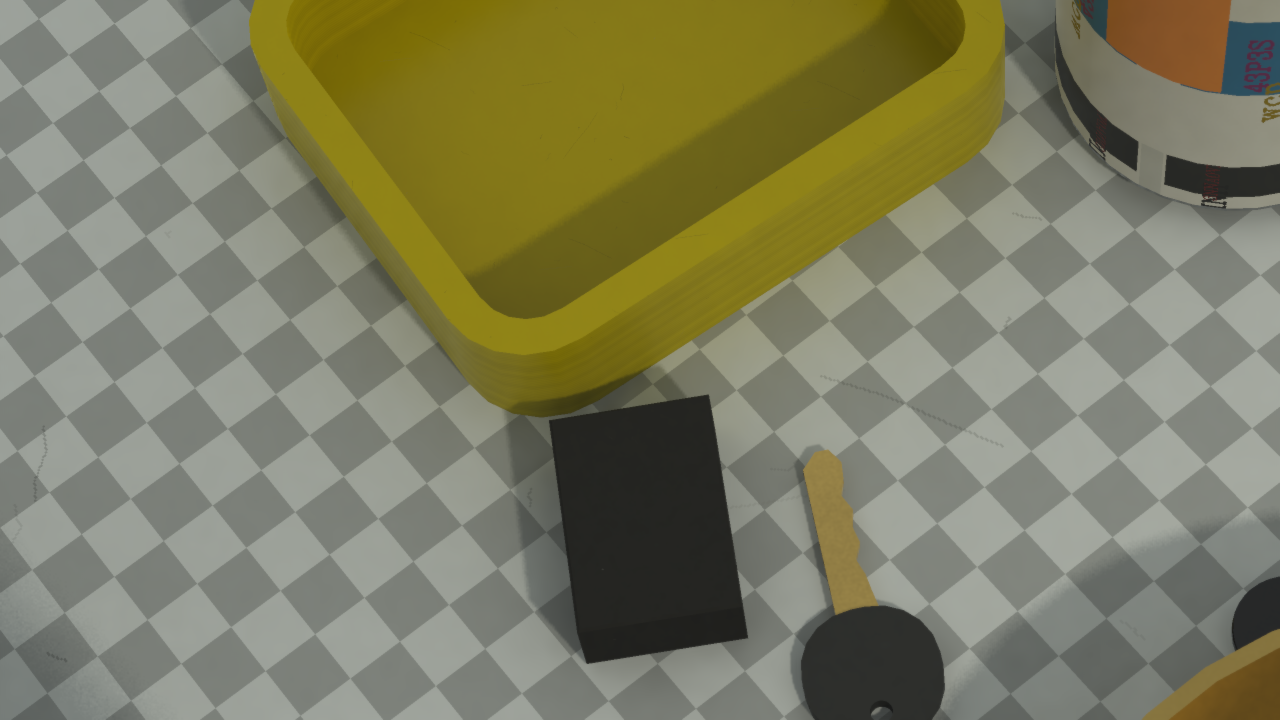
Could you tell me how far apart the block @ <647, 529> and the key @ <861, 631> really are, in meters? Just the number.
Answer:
0.042
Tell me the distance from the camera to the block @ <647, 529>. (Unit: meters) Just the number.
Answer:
0.593
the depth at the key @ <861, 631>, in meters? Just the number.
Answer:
0.594
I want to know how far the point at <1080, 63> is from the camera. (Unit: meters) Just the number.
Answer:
0.611
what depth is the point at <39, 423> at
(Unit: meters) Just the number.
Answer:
0.632
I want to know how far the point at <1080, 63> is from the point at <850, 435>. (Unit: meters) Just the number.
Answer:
0.079
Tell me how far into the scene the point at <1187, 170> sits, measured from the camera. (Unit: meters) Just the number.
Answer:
0.613
